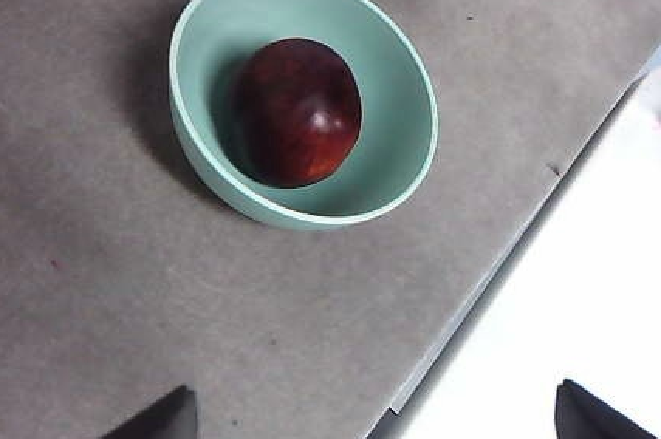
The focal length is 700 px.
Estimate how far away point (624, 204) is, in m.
0.44
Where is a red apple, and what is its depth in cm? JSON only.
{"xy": [296, 116], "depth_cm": 29.1}
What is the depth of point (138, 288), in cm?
29.4
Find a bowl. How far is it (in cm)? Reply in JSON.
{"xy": [254, 8], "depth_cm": 32.1}
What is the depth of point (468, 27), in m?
0.43
